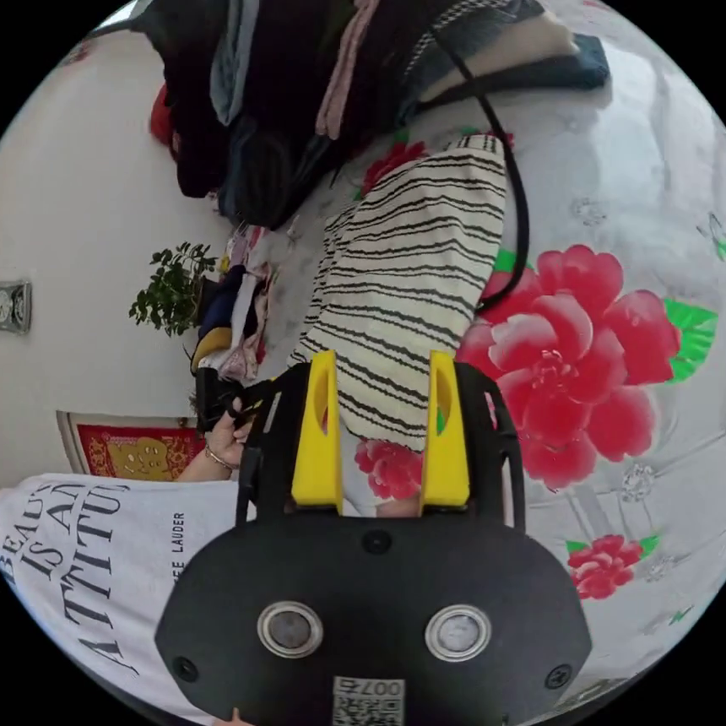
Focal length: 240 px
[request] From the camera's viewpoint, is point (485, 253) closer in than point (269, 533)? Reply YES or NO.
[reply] NO
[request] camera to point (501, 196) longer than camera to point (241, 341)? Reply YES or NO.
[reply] NO
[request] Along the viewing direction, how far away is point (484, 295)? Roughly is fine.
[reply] 189 mm
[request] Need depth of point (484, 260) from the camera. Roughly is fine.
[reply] 185 mm
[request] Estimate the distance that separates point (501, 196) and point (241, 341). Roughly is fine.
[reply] 622 mm
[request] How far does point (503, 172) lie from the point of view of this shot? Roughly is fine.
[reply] 168 mm
